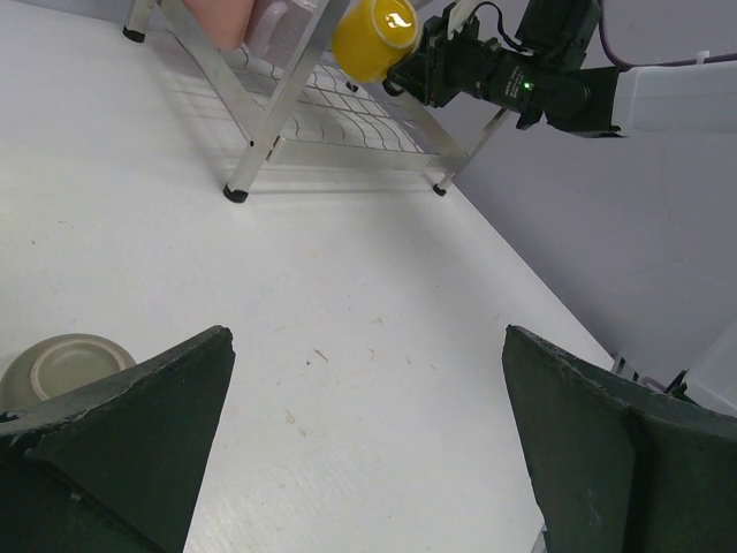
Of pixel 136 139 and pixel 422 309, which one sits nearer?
pixel 136 139

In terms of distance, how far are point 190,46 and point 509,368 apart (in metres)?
0.498

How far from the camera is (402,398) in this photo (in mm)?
403

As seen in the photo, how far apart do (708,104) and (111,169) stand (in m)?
0.508

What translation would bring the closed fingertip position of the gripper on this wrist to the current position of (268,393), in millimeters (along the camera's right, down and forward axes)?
(-74, 64, 181)

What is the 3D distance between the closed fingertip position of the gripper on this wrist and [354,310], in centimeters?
29.0

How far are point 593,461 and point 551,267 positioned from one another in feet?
2.422

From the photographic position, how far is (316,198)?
1.726ft

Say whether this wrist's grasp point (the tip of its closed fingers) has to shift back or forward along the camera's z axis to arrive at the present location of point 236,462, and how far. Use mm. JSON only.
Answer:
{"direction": "forward", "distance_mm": 136}

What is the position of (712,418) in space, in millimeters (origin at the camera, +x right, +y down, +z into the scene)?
(58, 23, 75)

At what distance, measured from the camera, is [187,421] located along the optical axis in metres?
0.112

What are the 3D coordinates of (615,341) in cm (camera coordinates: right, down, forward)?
(40.8, 10.0, 74.1)

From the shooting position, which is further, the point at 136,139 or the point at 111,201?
the point at 136,139

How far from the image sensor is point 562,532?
103mm

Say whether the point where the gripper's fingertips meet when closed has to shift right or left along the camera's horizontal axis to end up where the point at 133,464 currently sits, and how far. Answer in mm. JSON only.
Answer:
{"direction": "left", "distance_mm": 46}

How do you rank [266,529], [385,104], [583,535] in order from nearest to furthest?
[583,535]
[266,529]
[385,104]

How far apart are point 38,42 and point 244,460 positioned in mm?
445

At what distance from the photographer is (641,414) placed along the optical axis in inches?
3.01

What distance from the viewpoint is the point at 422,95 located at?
563mm

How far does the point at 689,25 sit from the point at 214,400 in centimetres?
75.5

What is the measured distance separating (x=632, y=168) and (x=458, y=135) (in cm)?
28.9

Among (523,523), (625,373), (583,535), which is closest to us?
(583,535)

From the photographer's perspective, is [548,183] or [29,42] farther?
[548,183]

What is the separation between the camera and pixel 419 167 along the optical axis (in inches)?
25.73

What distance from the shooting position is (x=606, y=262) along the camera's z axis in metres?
0.721

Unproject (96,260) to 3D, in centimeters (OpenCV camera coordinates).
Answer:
(-19.5, -1.4, 32.0)

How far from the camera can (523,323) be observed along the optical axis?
24.26 inches
